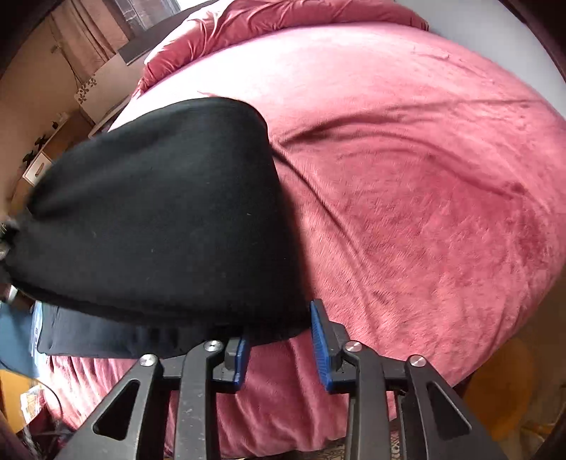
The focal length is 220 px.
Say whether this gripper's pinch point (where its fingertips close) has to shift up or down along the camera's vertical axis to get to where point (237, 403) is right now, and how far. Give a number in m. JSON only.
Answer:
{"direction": "down", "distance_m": 0.078}

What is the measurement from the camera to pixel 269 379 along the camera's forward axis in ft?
0.423

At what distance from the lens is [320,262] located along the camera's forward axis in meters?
0.153

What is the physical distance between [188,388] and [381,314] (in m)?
0.117

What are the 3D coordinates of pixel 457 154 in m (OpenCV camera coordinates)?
(0.183, -0.096, 0.155)

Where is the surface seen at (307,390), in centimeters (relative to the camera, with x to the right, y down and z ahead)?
(1.7, 9.4, 12.0)

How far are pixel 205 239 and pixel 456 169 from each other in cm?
22.2

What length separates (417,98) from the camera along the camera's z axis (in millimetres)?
203

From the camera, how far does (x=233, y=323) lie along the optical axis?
9.4cm

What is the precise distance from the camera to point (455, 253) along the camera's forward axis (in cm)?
12.3

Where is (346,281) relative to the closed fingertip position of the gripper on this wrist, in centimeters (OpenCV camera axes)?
(4.3, -1.3, 1.3)

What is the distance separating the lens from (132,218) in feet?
0.336

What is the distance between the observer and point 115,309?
0.274 feet

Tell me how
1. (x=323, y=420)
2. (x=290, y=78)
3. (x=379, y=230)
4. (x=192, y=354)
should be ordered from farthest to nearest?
(x=290, y=78) > (x=379, y=230) > (x=323, y=420) > (x=192, y=354)

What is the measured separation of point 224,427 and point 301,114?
1.047 feet

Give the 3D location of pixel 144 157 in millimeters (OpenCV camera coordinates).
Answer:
(-93, -60, 118)

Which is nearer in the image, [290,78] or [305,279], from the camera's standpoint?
[305,279]

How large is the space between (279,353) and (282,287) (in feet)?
0.181

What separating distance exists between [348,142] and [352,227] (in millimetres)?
97

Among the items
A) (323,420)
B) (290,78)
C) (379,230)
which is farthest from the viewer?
(290,78)

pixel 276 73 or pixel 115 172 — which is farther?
pixel 276 73

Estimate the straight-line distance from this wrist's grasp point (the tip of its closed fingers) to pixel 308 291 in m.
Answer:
0.026

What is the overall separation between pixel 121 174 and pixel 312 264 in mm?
151

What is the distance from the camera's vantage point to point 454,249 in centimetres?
12.4

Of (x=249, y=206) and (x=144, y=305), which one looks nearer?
(x=144, y=305)

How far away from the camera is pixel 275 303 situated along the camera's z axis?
0.343ft

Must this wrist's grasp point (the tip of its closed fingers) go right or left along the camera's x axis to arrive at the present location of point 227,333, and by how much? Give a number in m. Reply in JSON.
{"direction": "left", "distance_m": 0.026}
